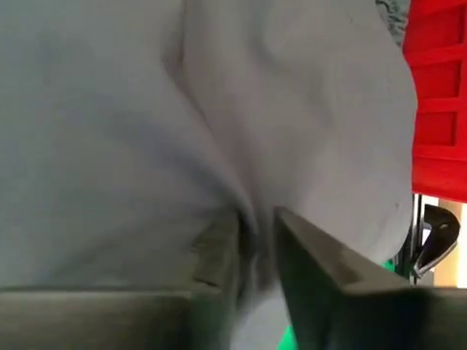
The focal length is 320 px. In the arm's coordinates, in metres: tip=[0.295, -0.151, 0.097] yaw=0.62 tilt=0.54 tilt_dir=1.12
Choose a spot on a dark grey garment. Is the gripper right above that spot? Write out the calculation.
Dark grey garment: at (246, 208)
Going straight down, the gripper lands at: (251, 229)
Error right in the image ≈ -0.004 m
Error up in the image ≈ 0.008 m
Image right, in the arm's axes = (cos(yaw), sin(yaw)) = (cos(0.62), sin(0.62)) = (0.814, 0.581)
Image up, in the arm's axes = (-sin(yaw), cos(yaw)) = (-0.581, 0.814)
Move = error right · image right + error up · image up = -0.004 · (0.814, 0.581) + 0.008 · (-0.581, 0.814) = (-0.008, 0.004) m
New position = tip + move = (0.295, -0.151) + (-0.008, 0.004) = (0.287, -0.147) m
Distance to move = √((-0.008)² + 0.004²) = 0.009 m
Lined up (within 0.02 m)? 0.009 < 0.02, so yes
